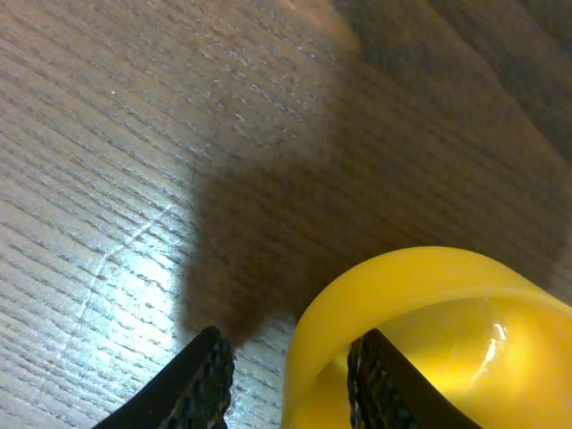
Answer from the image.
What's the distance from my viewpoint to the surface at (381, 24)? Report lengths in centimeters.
8.7 cm
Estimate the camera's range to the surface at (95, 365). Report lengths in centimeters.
9.9 cm
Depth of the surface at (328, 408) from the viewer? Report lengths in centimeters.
9.6 cm
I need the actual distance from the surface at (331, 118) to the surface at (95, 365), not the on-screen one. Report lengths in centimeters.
8.6 cm
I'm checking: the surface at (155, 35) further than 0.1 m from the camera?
no
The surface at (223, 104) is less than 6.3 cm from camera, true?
no
